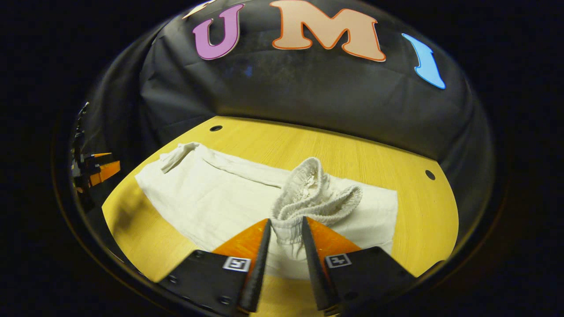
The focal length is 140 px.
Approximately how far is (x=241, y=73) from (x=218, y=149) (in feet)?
1.139

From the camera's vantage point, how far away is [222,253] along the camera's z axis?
6.8cm

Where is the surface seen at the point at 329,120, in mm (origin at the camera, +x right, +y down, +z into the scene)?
(177, -178, 490)

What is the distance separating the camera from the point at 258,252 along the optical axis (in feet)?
0.248

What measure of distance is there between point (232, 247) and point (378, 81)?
56.6 cm

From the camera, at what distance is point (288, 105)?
0.493 meters

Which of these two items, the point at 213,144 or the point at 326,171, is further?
the point at 213,144

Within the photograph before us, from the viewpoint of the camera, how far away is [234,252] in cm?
7.1

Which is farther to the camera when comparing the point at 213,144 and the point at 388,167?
the point at 213,144

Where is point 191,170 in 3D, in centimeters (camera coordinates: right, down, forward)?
(-22.7, 2.3, 30.2)

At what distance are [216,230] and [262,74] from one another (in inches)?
21.18

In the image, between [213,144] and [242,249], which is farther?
[213,144]

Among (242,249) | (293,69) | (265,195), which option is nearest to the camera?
(242,249)

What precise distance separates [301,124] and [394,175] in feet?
1.313

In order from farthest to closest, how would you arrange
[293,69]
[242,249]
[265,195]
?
[293,69], [265,195], [242,249]

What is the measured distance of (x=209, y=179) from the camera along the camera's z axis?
281mm

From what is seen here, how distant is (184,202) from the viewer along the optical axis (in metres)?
0.226

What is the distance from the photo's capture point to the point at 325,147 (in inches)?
15.88

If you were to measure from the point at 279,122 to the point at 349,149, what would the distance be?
0.312 meters

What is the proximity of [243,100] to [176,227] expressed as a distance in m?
0.559

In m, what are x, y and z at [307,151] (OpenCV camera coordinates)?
(0.070, -0.034, 0.385)

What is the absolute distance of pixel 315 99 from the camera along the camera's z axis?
17.49 inches

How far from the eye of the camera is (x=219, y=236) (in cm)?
18.0
